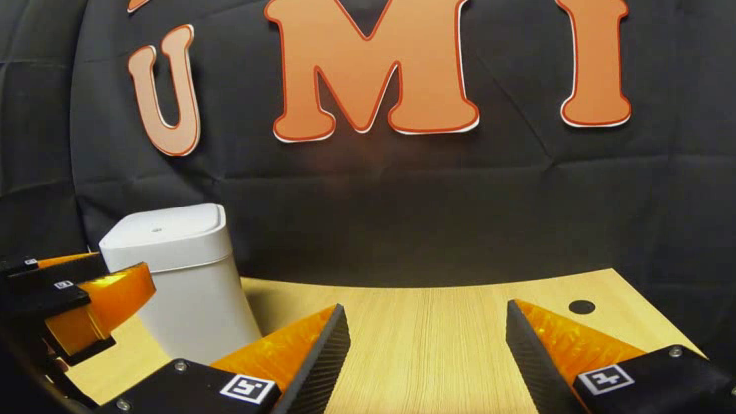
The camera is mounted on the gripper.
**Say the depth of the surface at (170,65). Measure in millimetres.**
532

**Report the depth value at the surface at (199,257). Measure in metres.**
0.379

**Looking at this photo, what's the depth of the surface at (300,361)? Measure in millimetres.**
102

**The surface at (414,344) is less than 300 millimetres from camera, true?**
no

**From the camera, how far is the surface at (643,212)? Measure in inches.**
17.6

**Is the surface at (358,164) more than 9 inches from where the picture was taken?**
yes

